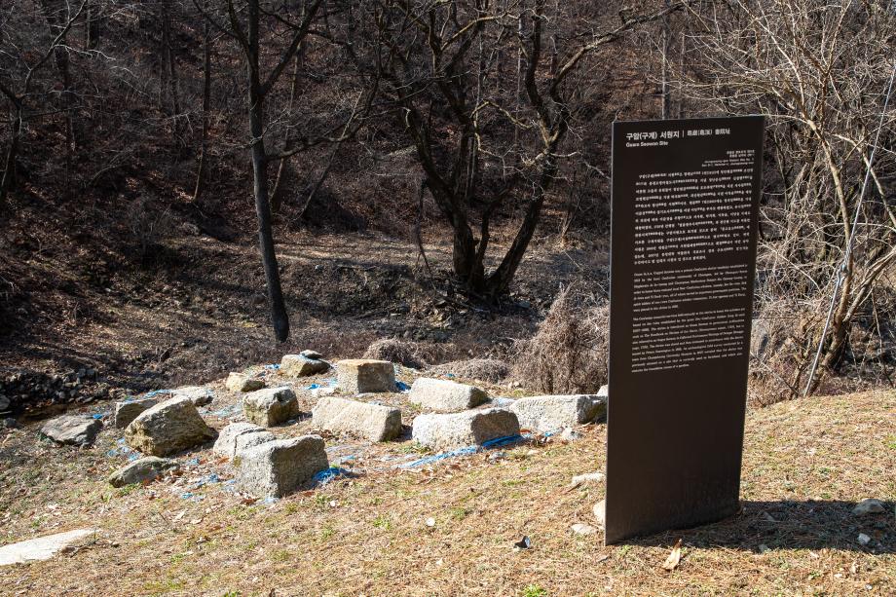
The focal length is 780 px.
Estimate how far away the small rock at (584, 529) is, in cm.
470.3
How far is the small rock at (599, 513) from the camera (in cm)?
481.8
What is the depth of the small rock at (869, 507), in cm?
466.4
